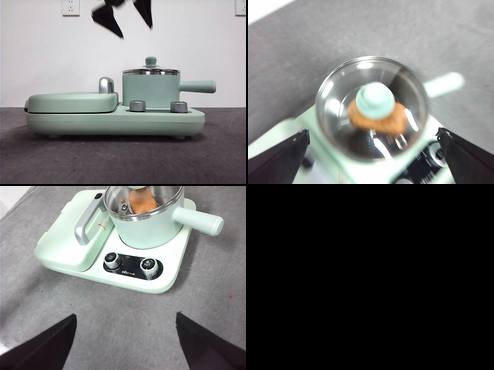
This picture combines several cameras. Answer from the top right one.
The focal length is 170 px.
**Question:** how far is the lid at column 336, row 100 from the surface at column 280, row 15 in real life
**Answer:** 36.0 centimetres

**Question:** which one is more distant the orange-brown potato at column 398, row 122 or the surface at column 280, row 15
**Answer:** the surface at column 280, row 15

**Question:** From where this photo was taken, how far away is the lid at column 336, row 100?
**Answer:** 26.0 centimetres

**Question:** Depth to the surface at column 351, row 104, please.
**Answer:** 25.6 centimetres

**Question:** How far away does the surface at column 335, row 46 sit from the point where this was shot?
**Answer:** 44.6 centimetres

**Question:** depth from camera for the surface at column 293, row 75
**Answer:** 40.8 centimetres

